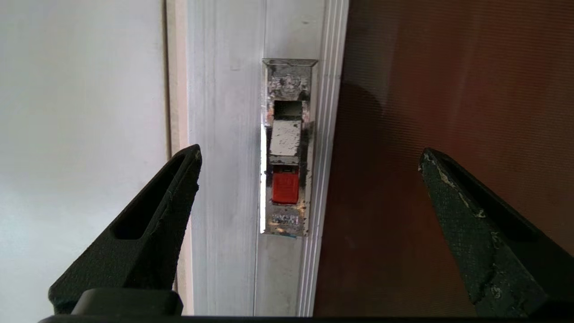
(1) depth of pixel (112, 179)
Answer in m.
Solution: 0.406 meters.
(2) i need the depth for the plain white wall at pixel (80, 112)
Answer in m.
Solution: 0.386 meters.
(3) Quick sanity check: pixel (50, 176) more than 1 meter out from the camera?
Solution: No.
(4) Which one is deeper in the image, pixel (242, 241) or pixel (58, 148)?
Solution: Pixel (58, 148).
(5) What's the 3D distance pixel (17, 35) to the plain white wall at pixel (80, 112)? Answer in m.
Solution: 0.116 meters.
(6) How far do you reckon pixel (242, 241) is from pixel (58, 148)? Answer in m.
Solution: 0.388 meters.
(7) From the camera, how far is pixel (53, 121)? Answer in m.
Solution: 0.394 meters.
